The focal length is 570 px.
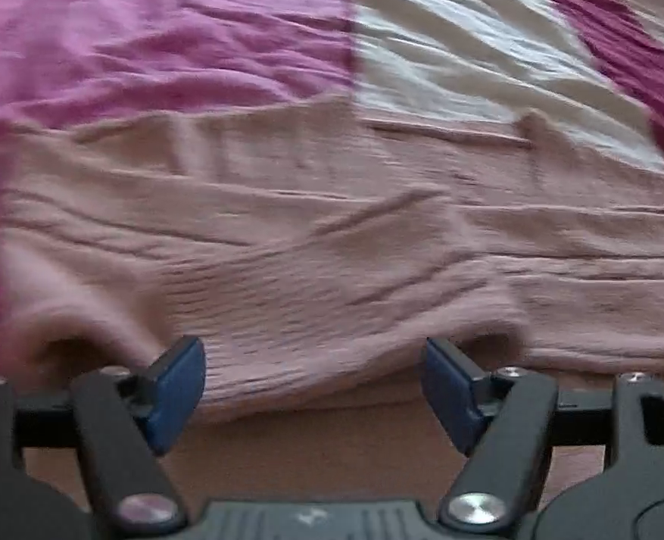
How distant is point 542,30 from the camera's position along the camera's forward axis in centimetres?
58.5

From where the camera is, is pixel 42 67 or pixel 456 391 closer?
pixel 456 391

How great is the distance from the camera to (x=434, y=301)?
9.63 inches

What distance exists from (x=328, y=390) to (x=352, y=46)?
341 mm

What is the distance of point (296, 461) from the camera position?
20.8 cm

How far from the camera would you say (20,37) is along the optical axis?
0.379m

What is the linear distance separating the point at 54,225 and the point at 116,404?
190mm

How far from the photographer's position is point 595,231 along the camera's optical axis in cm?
32.8

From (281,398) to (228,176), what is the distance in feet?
0.508

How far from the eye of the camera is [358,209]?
0.925 feet

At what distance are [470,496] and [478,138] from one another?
14.09 inches

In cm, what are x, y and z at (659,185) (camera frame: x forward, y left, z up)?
(39.6, -26.5, 6.1)

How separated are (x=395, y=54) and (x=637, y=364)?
0.339m

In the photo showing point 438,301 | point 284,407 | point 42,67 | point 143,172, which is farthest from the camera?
point 42,67

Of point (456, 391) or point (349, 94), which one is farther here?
point (349, 94)

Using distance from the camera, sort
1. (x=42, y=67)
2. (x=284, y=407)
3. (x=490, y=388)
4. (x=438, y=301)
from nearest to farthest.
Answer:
(x=490, y=388) < (x=284, y=407) < (x=438, y=301) < (x=42, y=67)

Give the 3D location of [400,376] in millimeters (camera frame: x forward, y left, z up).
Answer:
(234, -29, -45)

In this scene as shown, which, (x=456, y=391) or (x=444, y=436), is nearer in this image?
(x=456, y=391)

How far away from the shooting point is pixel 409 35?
0.499m

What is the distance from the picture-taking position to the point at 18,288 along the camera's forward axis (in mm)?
207

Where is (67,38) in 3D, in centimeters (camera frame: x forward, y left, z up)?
(36.6, 20.1, 17.2)

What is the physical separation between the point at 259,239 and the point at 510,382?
189 mm

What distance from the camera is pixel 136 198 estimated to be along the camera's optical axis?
0.277m
